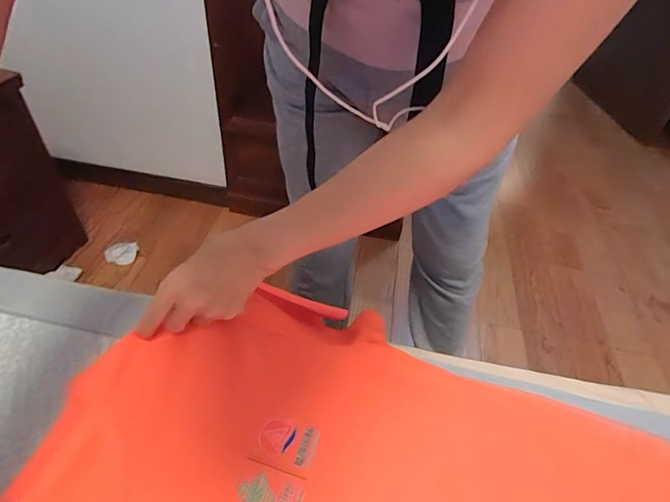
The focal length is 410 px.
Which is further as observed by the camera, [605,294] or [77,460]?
[605,294]

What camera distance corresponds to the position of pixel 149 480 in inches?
13.97

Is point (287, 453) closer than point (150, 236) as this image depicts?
Yes

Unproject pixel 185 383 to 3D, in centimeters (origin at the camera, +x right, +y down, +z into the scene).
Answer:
(-14.9, 13.3, 40.8)

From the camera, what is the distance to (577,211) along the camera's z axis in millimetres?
1702

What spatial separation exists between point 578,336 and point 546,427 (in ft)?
2.874

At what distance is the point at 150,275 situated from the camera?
1249 millimetres

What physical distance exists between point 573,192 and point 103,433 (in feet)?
6.461

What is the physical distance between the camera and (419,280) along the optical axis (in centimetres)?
86.8

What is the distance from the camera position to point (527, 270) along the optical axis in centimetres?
137.4

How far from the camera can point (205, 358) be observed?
0.424 m

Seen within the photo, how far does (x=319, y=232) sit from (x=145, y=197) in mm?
1282

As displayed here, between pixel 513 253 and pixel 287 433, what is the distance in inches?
49.04

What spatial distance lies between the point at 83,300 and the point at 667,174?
255.9 cm

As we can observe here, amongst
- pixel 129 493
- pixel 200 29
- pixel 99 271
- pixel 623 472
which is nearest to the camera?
pixel 129 493

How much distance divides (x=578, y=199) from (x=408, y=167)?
5.752 feet

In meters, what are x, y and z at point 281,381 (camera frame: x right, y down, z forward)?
(-0.057, 0.137, 0.431)

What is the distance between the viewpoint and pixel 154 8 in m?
0.741

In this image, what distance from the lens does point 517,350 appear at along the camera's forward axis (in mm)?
1141

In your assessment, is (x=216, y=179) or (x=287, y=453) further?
(x=216, y=179)

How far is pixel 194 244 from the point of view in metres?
1.357

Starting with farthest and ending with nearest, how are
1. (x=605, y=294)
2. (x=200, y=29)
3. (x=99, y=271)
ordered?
(x=605, y=294) → (x=99, y=271) → (x=200, y=29)

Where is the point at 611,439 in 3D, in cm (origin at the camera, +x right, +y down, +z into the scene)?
(30.8, 21.0, 45.6)
